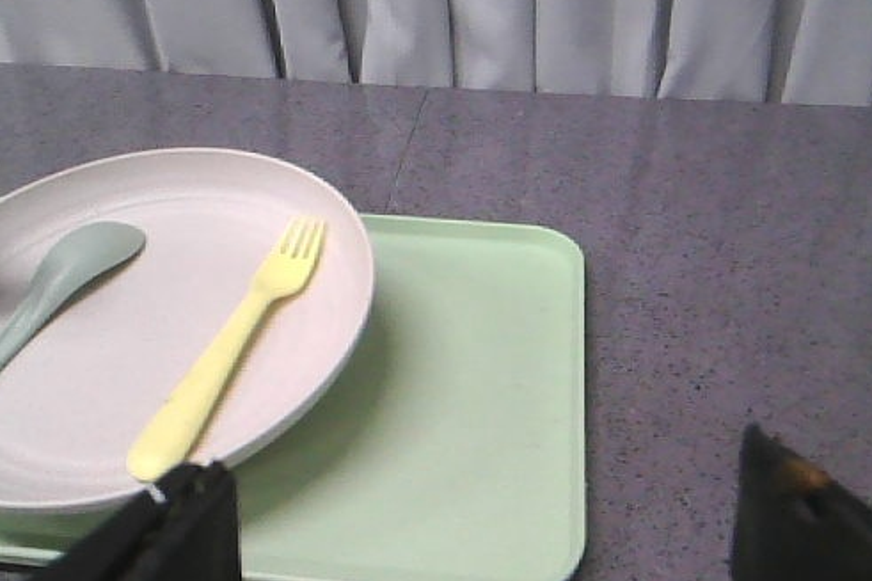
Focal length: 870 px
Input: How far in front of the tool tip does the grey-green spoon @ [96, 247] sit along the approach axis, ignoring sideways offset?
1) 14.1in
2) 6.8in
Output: 1) 14.1in
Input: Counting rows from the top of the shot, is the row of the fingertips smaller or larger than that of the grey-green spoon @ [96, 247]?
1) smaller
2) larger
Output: 2) larger
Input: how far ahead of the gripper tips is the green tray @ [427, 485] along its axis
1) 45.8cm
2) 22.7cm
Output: 2) 22.7cm
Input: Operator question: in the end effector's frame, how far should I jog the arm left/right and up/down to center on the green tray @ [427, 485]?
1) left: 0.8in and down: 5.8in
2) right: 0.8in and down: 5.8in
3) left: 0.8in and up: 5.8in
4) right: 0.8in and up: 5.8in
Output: 1) left: 0.8in and down: 5.8in
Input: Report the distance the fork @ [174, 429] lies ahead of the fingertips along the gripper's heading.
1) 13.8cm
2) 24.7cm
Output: 2) 24.7cm
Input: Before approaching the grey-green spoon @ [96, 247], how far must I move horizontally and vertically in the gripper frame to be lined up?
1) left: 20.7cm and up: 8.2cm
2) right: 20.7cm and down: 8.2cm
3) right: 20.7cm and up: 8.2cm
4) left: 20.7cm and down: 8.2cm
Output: 4) left: 20.7cm and down: 8.2cm
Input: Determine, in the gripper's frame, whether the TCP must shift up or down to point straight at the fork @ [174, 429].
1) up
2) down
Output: 2) down
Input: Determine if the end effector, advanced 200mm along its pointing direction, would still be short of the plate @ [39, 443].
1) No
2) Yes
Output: 2) Yes
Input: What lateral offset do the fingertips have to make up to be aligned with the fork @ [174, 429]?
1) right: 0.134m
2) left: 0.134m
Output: 2) left: 0.134m
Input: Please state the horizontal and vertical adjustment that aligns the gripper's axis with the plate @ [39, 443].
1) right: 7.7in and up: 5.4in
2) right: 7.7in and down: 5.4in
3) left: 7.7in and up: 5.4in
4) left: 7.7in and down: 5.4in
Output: 4) left: 7.7in and down: 5.4in
